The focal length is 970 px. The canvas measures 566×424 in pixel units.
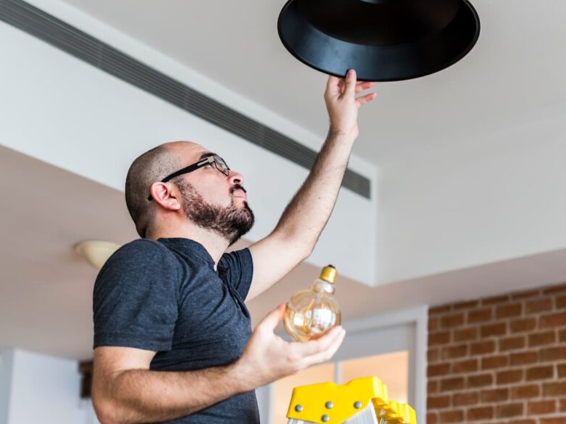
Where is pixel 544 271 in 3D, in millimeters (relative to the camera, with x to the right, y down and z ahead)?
(1007, 230, 3706)

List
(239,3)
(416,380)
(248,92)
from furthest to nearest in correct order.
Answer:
(416,380)
(248,92)
(239,3)

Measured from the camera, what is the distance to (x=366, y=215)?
405cm

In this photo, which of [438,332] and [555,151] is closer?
[555,151]

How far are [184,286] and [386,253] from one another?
8.36 ft

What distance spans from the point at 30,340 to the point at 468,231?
8.11 ft

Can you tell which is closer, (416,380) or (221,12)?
(221,12)

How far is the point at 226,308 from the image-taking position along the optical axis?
1.56 m

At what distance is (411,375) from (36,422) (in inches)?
82.8

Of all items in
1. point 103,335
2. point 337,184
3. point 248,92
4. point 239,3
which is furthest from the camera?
point 248,92

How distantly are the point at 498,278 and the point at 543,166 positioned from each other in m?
0.52

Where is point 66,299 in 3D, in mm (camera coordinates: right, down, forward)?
(-953, 385, 4305)

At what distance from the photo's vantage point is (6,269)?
3.91 meters

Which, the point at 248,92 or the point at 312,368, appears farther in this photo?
the point at 312,368

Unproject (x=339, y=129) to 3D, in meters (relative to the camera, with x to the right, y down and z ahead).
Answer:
(0.12, -0.17, 2.02)

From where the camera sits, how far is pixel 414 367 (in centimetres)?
424

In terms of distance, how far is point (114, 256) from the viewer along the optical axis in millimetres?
1490

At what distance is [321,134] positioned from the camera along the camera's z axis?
12.5 ft

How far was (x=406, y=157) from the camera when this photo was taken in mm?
3985

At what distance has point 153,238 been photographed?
1.73m

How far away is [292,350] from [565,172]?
2.51 m

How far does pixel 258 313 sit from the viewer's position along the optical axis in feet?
15.0

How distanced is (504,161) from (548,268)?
440 mm
